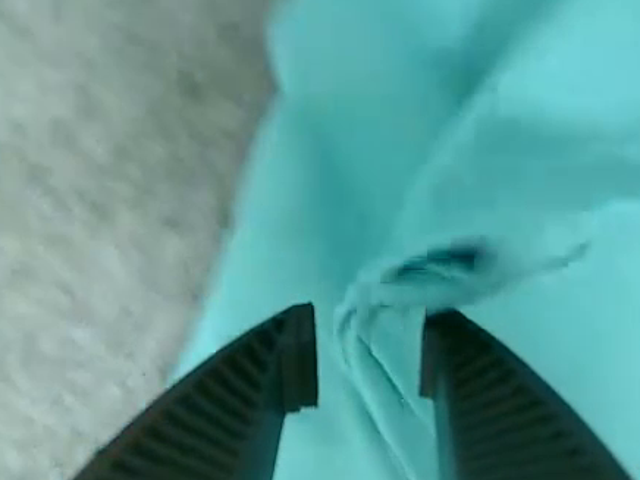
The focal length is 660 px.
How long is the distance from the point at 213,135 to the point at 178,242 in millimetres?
31

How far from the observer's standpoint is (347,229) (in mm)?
157

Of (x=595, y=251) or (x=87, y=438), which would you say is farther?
(x=87, y=438)

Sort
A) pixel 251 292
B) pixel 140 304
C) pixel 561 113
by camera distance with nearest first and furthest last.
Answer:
pixel 561 113 → pixel 251 292 → pixel 140 304

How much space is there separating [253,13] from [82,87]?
2.03 inches

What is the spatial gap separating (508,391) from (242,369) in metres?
0.04

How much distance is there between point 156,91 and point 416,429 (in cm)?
10.8

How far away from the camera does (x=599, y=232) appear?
0.466 ft

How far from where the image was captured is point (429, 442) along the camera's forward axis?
15.2 centimetres

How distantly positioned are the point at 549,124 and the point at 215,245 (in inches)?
3.60

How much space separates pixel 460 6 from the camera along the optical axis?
0.14 m

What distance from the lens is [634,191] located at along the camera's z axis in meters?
0.14

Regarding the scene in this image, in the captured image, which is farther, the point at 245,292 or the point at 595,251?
the point at 245,292

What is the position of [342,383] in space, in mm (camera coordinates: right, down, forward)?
(5, 34, 157)

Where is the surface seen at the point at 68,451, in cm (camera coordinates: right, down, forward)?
(-7.3, 6.1, 19.9)

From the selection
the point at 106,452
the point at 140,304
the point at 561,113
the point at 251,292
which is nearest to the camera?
the point at 106,452

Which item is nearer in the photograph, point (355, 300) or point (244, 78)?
point (355, 300)

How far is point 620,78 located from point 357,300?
0.07 meters

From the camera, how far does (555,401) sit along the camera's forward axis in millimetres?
101

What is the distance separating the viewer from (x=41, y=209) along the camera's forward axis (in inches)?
7.47

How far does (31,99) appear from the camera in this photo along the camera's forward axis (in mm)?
185

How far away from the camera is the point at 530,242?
0.461 ft

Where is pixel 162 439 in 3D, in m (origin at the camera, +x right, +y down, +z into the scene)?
(-0.022, 0.028, 0.096)
